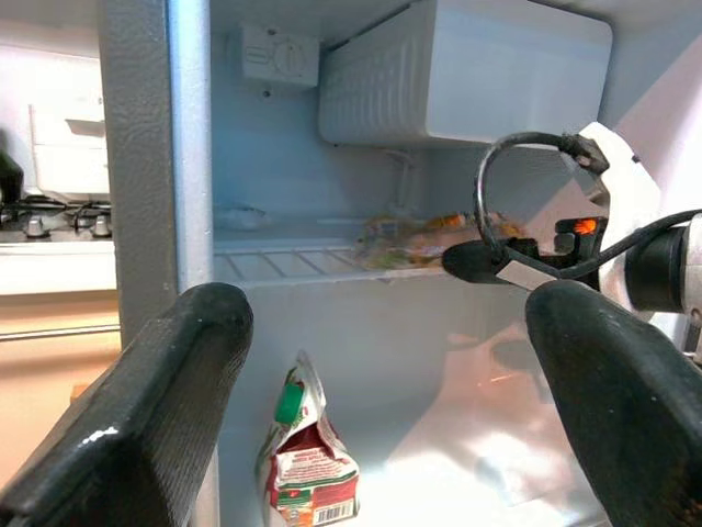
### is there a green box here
no

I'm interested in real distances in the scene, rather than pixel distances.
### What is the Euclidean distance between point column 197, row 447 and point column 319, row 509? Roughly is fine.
Just about 296 mm.

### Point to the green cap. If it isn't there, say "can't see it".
column 290, row 403

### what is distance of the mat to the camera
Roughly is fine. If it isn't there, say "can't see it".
can't see it

